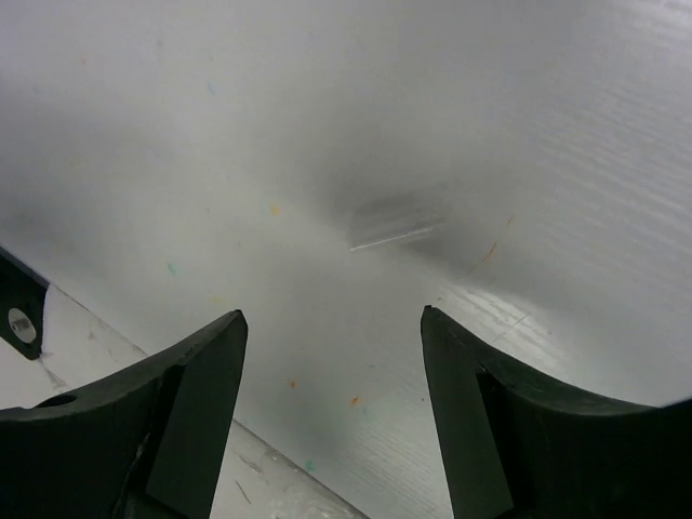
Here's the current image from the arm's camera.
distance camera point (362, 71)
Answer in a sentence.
From the lens, point (362, 71) is about 17.2 cm away.
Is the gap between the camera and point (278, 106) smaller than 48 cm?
yep
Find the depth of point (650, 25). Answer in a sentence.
Seen from the camera, point (650, 25) lies at a depth of 13.1 cm.
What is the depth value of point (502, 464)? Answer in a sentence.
Point (502, 464) has a depth from the camera of 7.2 cm.
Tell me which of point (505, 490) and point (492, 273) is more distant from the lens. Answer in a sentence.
Of the two, point (505, 490) and point (492, 273), the farther is point (492, 273).
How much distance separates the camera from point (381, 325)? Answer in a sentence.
Judging by eye, point (381, 325) is 20.6 cm from the camera.
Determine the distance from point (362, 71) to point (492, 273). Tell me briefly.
Straight-line distance, point (362, 71) to point (492, 273): 9.7 cm.
